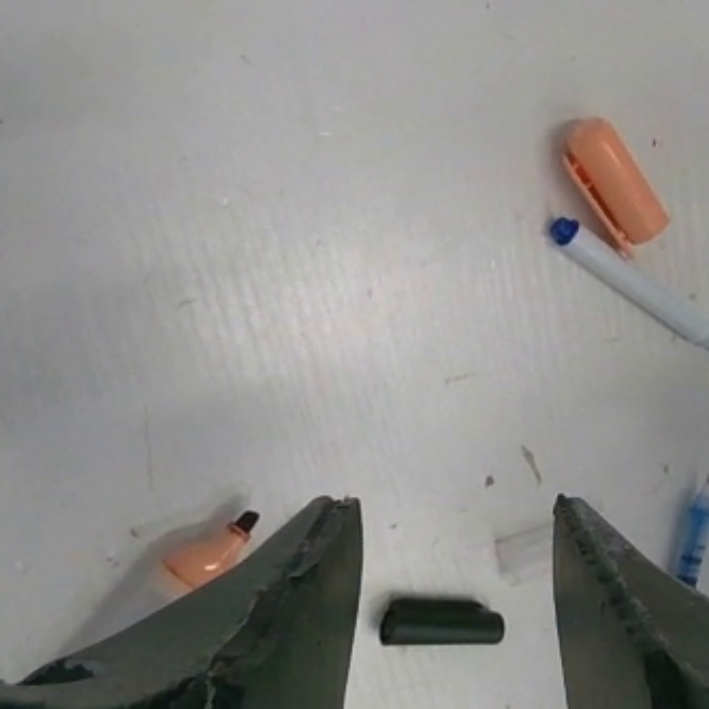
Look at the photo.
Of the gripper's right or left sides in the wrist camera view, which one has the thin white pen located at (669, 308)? right
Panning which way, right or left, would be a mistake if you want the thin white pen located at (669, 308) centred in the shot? left
